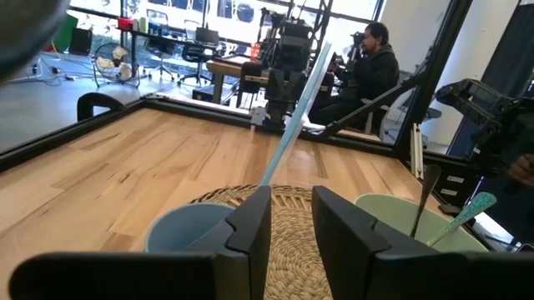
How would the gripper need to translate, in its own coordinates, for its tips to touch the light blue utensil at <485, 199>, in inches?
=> right 10.3 inches; down 4.5 inches; forward 7.9 inches
